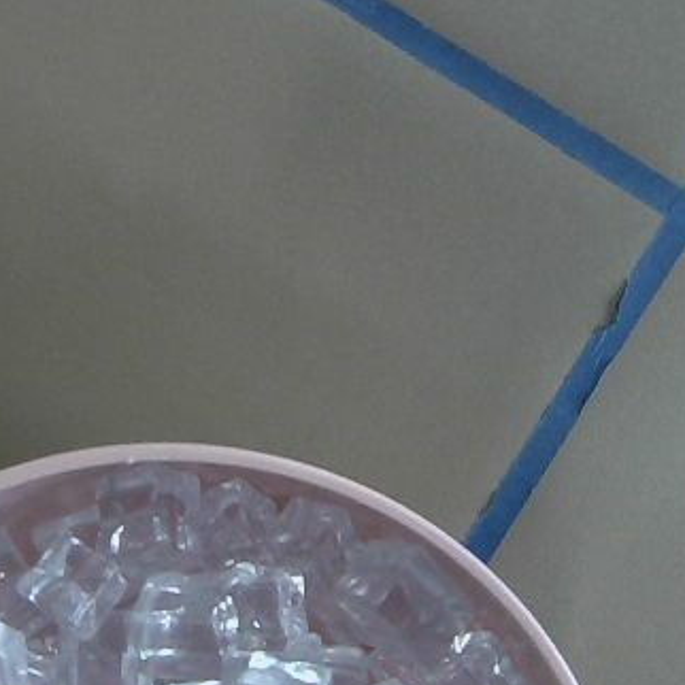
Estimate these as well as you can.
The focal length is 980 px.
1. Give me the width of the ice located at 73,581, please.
22mm
